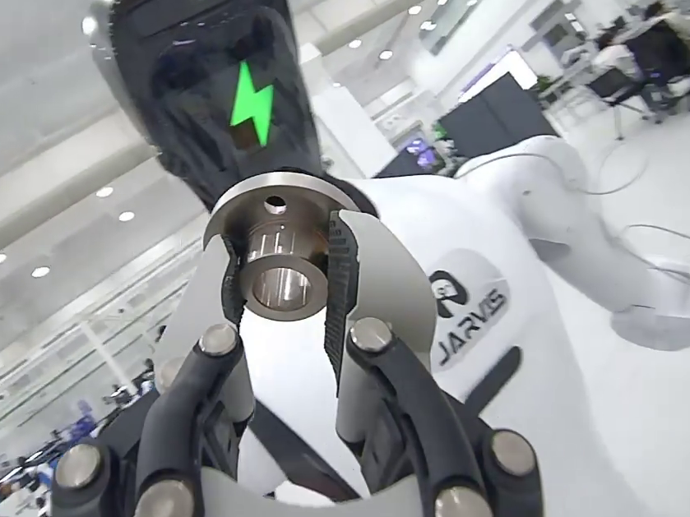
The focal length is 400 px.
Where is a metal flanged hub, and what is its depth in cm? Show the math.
Position in the image: (275, 215)
Endpoints: (251, 309), (297, 172)
Span in the image = sqrt((297 - 251)**2 + (309 - 172)**2) = 145 px
Real span ~ 4.8 cm
Distance from the camera = focal length * real span / span in the image = 400 * 4.8 / 145 = 13.2 cm
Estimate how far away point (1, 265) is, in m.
4.99
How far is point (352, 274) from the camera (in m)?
0.11
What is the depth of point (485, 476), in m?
0.07
